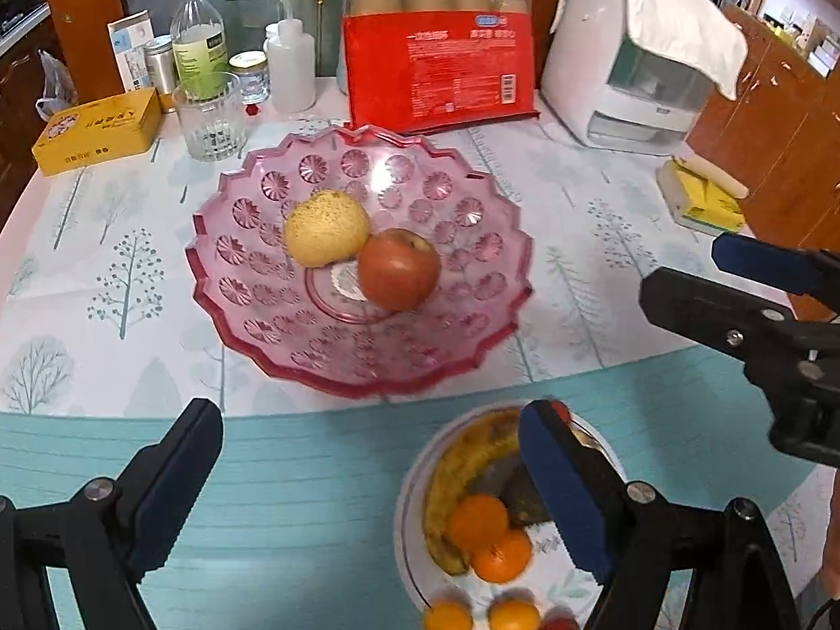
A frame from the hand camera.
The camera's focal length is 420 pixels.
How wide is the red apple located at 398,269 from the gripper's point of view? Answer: My estimate is 6.6 centimeters.
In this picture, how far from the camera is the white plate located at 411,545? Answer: The camera is 25.5 centimeters from the white plate located at 411,545.
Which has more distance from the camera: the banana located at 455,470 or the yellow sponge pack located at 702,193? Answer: The yellow sponge pack is more distant.
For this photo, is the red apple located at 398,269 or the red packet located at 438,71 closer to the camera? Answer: The closer one is the red apple.
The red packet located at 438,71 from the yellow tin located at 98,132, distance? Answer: I'd say 43.6 centimeters.
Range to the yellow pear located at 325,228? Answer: It's 32.8 centimeters away.
